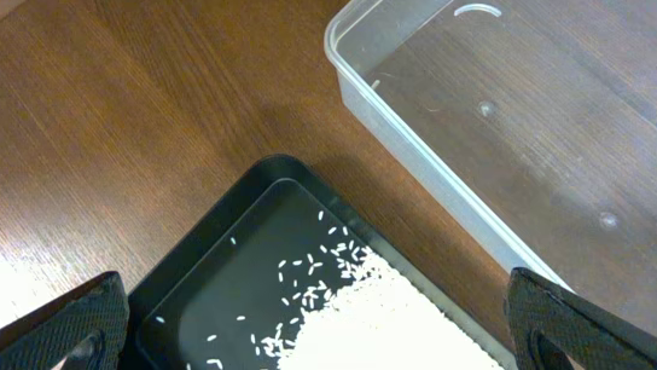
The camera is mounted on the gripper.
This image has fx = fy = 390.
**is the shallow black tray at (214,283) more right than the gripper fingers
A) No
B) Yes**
A) No

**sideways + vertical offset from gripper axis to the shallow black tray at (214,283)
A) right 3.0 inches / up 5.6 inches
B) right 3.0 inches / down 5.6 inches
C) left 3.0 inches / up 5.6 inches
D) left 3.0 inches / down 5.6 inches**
D) left 3.0 inches / down 5.6 inches

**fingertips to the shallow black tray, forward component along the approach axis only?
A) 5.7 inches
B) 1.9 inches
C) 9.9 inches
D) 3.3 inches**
A) 5.7 inches

